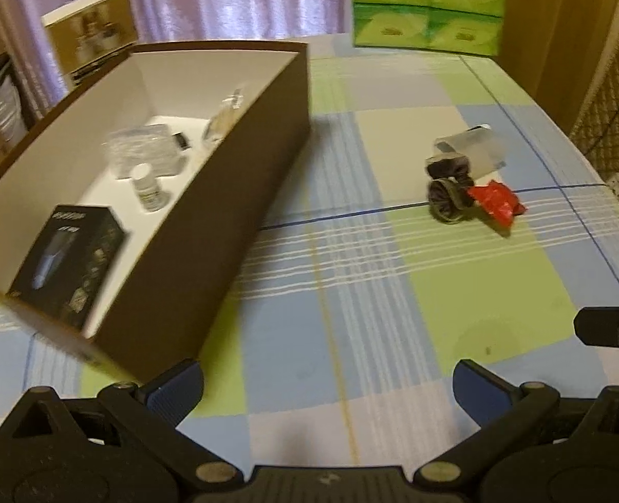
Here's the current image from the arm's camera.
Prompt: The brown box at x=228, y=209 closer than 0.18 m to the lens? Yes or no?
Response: No

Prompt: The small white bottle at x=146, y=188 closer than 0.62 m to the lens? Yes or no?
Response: Yes

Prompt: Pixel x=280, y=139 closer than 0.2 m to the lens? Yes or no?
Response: No

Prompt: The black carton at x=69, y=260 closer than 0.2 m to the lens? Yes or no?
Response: No

